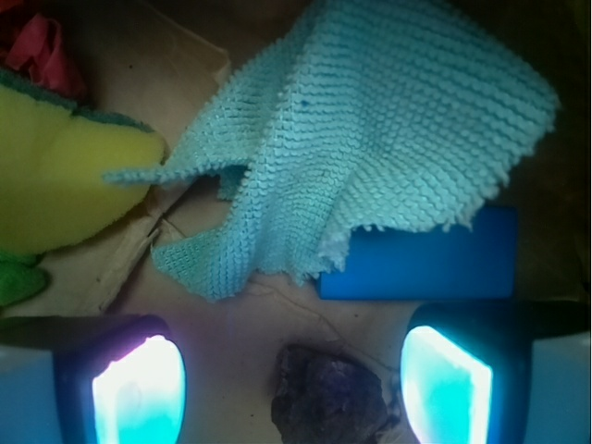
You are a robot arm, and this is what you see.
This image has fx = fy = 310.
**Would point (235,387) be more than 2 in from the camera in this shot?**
yes

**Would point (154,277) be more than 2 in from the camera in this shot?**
yes

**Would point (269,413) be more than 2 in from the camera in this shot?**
yes

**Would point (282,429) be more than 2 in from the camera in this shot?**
yes

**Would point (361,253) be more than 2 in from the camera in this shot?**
yes

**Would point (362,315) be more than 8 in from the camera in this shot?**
no

